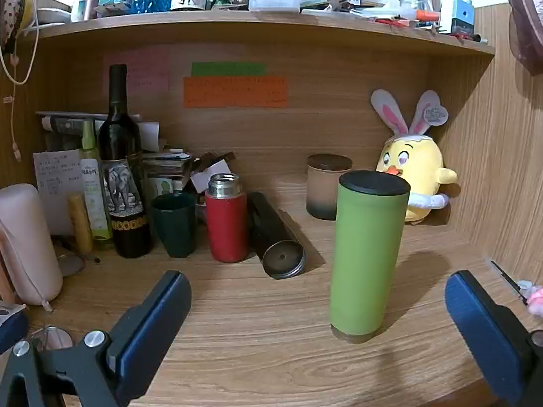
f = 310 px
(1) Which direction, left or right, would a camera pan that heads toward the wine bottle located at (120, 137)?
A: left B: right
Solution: A: left
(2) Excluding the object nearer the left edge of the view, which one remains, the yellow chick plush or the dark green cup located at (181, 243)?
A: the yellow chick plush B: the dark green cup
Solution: A: the yellow chick plush
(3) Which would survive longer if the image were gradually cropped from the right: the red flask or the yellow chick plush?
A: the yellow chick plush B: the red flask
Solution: B: the red flask
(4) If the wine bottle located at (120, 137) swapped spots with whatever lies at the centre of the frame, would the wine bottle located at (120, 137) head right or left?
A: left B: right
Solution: B: right
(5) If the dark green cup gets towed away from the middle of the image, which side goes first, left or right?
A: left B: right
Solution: A: left
